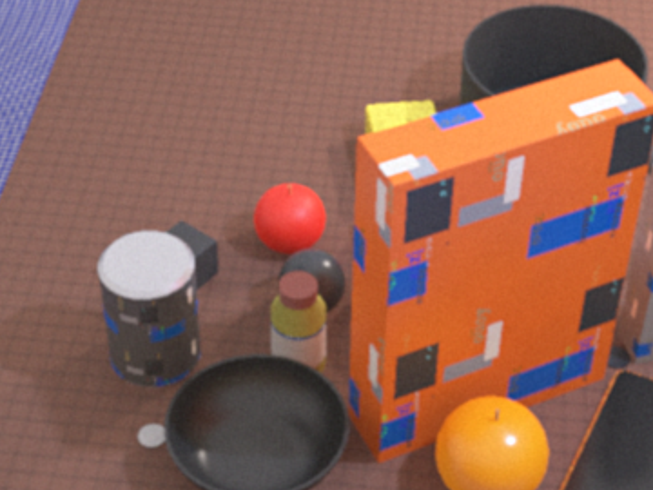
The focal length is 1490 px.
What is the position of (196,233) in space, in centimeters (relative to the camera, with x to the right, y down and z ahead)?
(-11.0, -1.0, 127.3)

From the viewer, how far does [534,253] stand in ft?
3.483

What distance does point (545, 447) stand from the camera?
1092 mm

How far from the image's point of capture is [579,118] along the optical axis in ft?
3.282

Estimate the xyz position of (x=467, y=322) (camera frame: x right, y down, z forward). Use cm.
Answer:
(10.2, 5.6, 108.0)

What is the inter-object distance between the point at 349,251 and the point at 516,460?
1.019ft

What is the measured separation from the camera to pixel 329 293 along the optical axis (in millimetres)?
1226

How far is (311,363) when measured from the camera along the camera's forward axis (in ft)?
3.918

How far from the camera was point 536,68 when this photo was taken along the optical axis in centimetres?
147.5

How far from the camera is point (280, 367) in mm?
1174

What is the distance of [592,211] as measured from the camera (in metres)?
1.060

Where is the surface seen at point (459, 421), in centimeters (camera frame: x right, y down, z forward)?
(9.7, 12.9, 109.0)

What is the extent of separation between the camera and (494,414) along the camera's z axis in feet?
3.563
